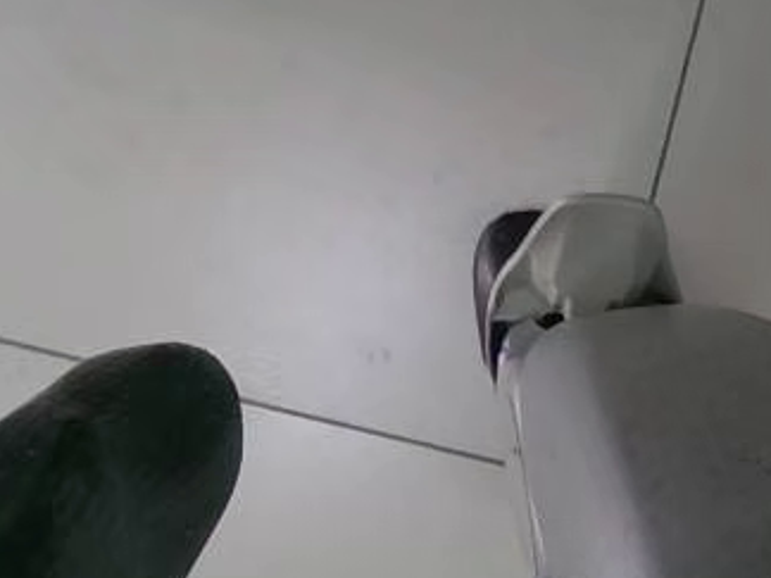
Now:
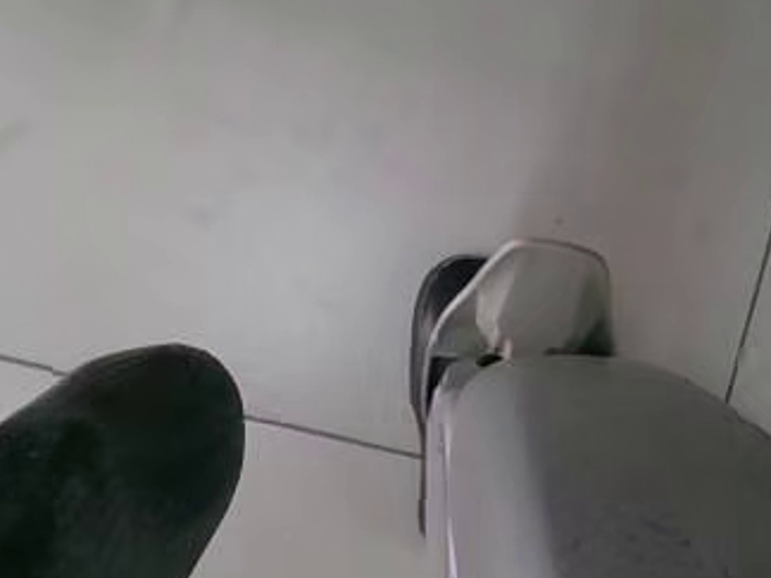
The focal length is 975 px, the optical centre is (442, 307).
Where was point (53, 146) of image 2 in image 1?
out of view
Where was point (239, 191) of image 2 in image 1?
[131, 153]
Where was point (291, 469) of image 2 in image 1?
hidden
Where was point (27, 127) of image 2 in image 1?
out of view
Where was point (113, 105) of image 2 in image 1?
[9, 73]
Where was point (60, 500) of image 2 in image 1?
on the gripper
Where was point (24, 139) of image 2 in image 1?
out of view
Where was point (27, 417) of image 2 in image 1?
on the gripper
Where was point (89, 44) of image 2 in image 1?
out of view
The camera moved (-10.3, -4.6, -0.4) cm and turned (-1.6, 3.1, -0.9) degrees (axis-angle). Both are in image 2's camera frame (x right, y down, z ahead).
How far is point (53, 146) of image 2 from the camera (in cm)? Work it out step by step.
In image 1: out of view, so can't triangulate
Depth ~ 61.0 cm
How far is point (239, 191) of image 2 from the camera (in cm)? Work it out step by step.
In image 1: (131, 153)
Lens distortion: small
Without the rotation = (131, 153) rotated by (1.6, -3.1, 0.9) degrees = (73, 116)
Disparity in x = 73 - 239 = -166 px
Pixels from centre = 73 - 442 = -369 px
Depth = (focal length * move right - pixels from centre * move ahead) / disparity = (975 * (-10.3) - (-369) * (-0.4)) / (-166) = (-10042.5 - 147.6) / (-166) = -10190.1 / (-166) = 61.4 cm
